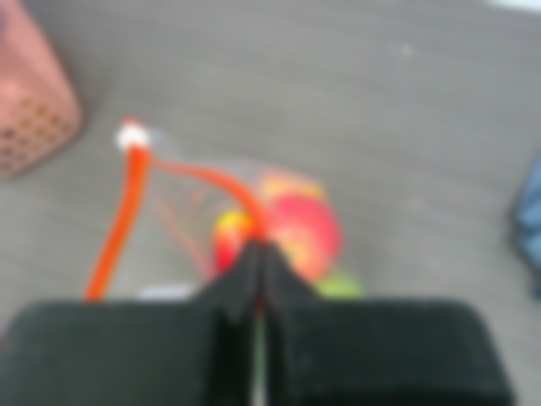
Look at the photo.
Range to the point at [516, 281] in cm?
34.6 centimetres.
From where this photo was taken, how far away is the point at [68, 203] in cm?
42.5 centimetres.
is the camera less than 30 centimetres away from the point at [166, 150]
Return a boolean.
False
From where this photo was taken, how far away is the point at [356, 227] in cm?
37.9 centimetres.
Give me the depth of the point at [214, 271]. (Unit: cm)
37.6 centimetres.
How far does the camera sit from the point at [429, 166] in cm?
39.0 centimetres.
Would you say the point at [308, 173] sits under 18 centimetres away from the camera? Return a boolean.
False
